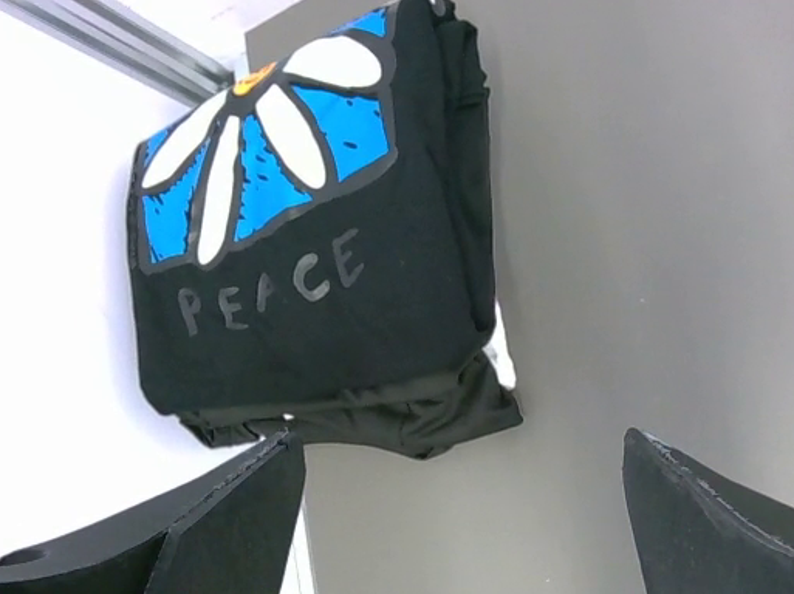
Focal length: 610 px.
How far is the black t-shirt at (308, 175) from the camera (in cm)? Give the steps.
Physical size ≈ 18.7 cm
Edges: (297, 51), (328, 397)
Size in pixels = √((328 - 297)² + (397 - 51)²) = 347 px
Depth = focal length · physical size / size in pixels = 610 · 18.7 / 347 = 32.9 cm
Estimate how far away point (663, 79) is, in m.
0.312
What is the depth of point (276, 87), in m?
0.322
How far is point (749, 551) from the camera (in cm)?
8.2
